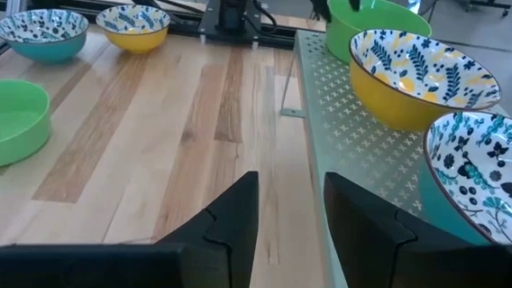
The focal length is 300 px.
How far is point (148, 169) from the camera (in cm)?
35.4
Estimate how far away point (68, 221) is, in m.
0.29
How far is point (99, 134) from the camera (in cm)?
38.3
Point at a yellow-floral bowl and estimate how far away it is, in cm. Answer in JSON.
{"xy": [417, 80], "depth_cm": 28.3}
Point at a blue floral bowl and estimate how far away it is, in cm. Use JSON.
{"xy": [485, 171], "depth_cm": 19.8}
